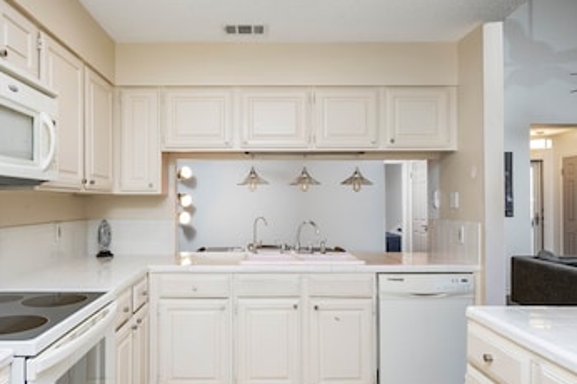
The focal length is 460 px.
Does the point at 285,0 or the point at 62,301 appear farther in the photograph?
the point at 285,0

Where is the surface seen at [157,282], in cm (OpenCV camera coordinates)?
(-83, 57, 281)

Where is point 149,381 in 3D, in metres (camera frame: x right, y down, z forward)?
(-0.87, 1.18, 2.77)

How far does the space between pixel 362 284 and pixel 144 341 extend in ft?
4.53

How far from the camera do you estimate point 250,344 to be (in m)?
2.85

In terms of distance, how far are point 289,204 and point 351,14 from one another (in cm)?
300

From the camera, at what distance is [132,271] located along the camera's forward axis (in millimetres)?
2548

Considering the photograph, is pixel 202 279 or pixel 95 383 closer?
pixel 95 383

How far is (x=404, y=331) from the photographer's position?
9.52 feet

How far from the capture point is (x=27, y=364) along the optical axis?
124 centimetres

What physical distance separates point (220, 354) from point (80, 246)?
125 cm

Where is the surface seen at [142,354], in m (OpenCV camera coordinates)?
(-0.87, 0.96, 2.63)

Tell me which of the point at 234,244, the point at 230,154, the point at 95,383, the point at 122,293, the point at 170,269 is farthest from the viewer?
the point at 234,244

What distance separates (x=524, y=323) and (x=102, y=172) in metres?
2.41

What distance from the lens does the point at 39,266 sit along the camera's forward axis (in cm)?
253

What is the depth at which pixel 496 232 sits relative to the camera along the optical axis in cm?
286

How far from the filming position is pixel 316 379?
9.41 feet

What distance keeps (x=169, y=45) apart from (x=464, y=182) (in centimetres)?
223

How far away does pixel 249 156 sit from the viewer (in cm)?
340

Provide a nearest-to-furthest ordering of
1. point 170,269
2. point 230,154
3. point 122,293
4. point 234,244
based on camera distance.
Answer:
point 122,293, point 170,269, point 230,154, point 234,244

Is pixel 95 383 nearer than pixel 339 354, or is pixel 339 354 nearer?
pixel 95 383

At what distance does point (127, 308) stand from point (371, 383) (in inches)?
62.4

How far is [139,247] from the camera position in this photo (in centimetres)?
335
